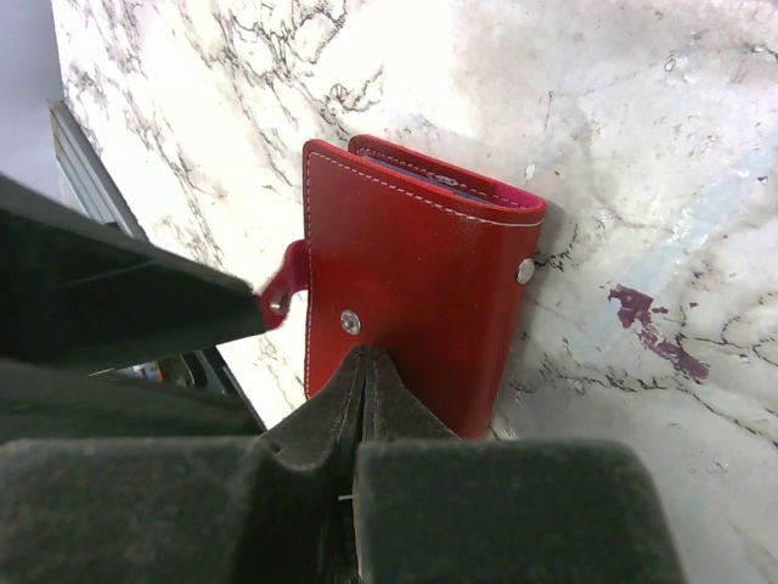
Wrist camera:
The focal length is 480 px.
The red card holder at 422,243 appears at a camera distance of 12 centimeters.
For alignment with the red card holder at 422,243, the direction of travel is right.
